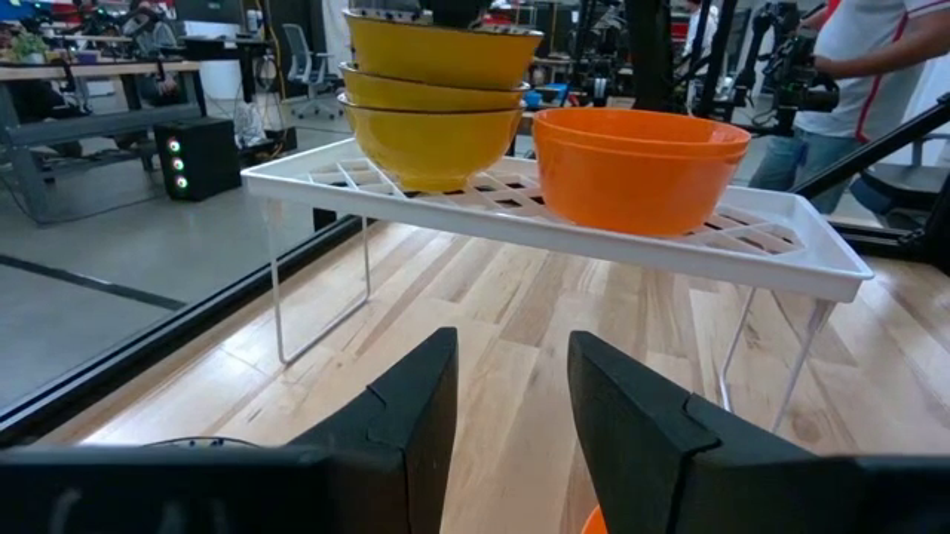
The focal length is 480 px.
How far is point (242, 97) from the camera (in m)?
3.655
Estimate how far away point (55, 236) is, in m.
2.601
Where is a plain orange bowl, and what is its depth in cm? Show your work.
Position in the image: (618, 192)
Edges: (541, 177), (718, 198)
Size in pixels = √((718 − 541)² + (198 − 177)²) = 178 px
Real size ≈ 9.6 cm
Distance from the camera = focal length × real size ÷ size in pixels = 480 × 9.6 ÷ 178 = 25.9 cm
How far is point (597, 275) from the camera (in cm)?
55.2
